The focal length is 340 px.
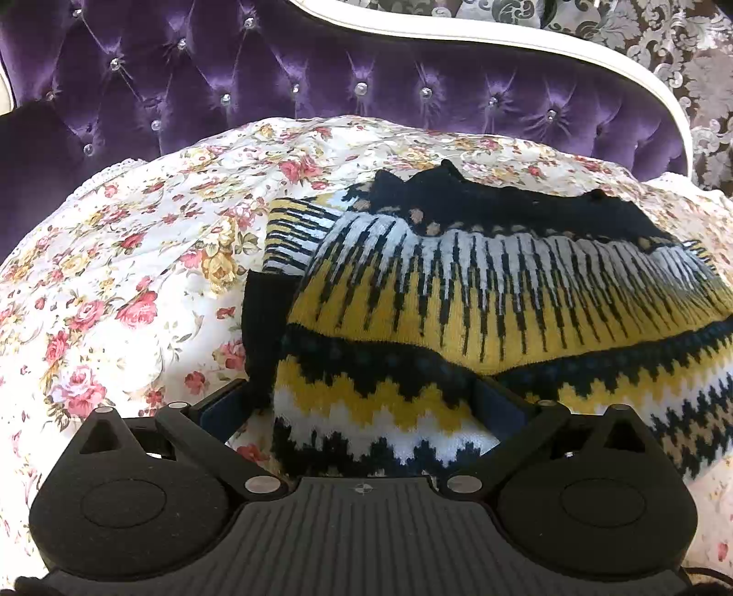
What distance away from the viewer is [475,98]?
0.39 metres

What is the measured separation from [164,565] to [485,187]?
30.6 centimetres

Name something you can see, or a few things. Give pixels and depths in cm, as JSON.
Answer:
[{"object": "purple tufted headboard", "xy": [320, 68], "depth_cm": 37.4}, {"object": "sweater", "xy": [481, 312], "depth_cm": 15.5}, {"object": "floral bedspread", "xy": [114, 284], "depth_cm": 18.0}]

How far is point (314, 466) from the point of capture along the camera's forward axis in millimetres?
108

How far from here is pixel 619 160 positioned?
15.74 inches

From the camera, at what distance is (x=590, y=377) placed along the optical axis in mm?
130

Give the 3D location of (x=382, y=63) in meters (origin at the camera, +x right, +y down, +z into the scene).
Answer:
(0.028, -0.328, 0.374)

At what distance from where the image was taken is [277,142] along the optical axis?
1.116 ft

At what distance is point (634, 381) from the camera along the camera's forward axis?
0.13 metres

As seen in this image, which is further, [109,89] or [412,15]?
[412,15]

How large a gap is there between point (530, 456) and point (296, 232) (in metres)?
0.17

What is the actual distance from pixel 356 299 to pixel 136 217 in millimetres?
219

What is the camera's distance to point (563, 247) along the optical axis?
0.18m

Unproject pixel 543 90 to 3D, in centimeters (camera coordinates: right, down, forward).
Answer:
(25.7, -30.7, 36.0)

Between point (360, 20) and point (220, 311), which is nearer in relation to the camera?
point (220, 311)

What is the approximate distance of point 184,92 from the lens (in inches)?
13.64

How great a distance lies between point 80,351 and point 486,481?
7.11 inches

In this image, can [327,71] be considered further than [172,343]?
Yes
